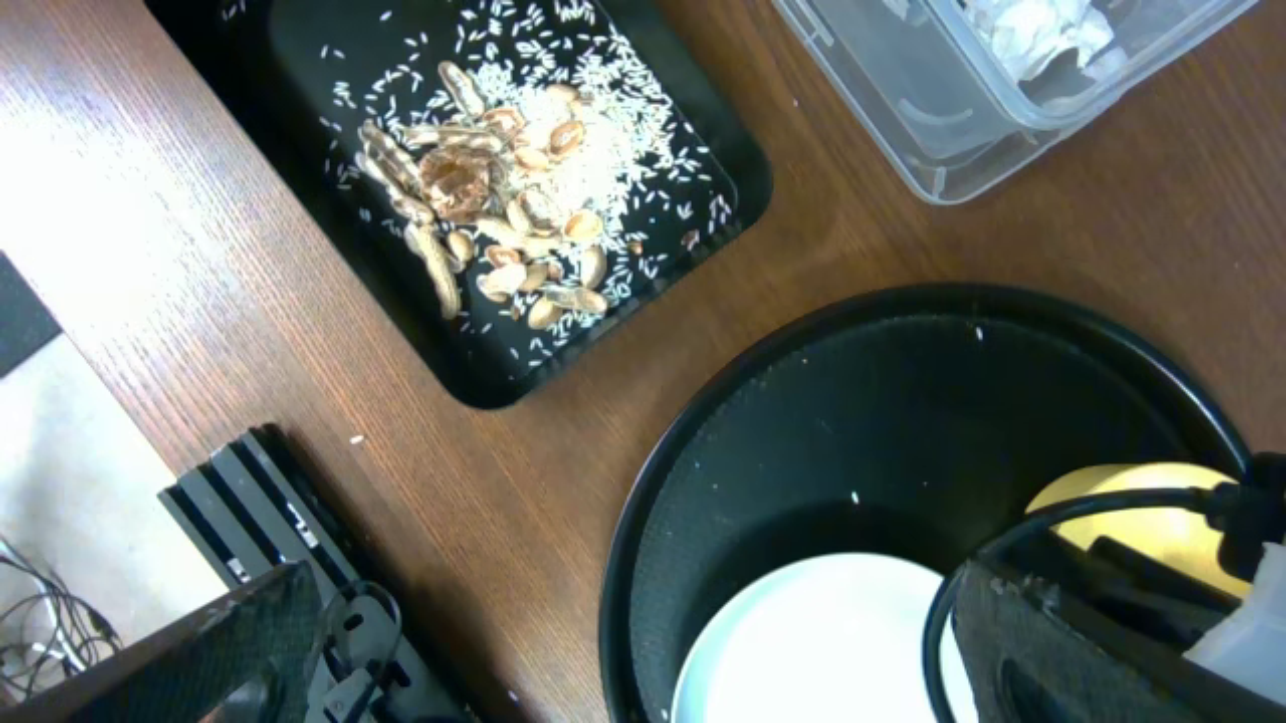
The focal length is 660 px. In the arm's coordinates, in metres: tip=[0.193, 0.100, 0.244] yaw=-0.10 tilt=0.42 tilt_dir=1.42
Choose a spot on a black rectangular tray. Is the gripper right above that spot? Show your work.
Black rectangular tray: pixel (684, 211)
Spot straight below the gripper: (633, 410)
Error right in the picture ≈ 0.026 m
Error up in the picture ≈ 0.106 m
Picture right, in the arm's axes = (cos(yaw), sin(yaw)) = (cos(-0.10), sin(-0.10)) = (0.995, -0.100)
Picture up, in the arm's axes = (-sin(yaw), cos(yaw)) = (0.100, 0.995)
Move = error right × picture right + error up × picture up = 0.026 × (0.995, -0.100) + 0.106 × (0.100, 0.995) = (0.036, 0.103) m
Goal = tip + move = (0.193, 0.100) + (0.036, 0.103) = (0.229, 0.203) m
Distance to move = √(0.036² + 0.103²) = 0.109 m
Lined up (within 0.02 m)? 0.109 ≥ 0.02, so no
